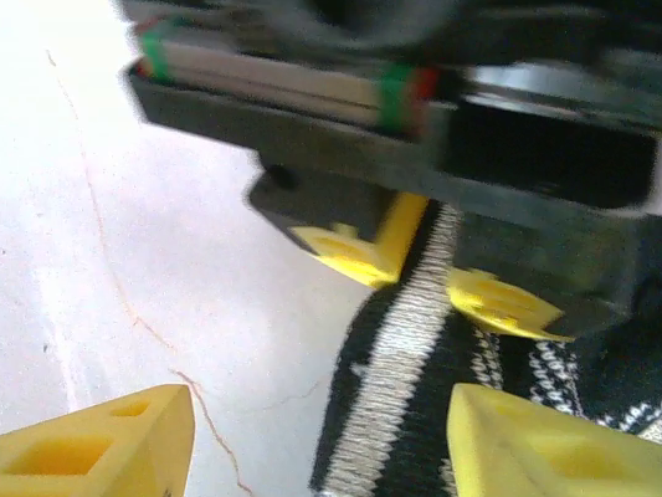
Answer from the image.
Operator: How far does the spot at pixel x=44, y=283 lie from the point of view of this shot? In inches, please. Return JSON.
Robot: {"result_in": 5.7}
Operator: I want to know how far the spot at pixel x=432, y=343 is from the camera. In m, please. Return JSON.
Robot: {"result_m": 0.108}
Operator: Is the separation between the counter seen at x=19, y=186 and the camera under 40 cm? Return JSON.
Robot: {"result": true}
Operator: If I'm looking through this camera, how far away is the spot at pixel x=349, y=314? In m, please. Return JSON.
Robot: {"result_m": 0.149}
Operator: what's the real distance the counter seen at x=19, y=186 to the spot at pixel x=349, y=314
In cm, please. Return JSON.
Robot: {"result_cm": 11.4}
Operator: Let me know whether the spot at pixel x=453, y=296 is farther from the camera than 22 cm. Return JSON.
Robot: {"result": false}
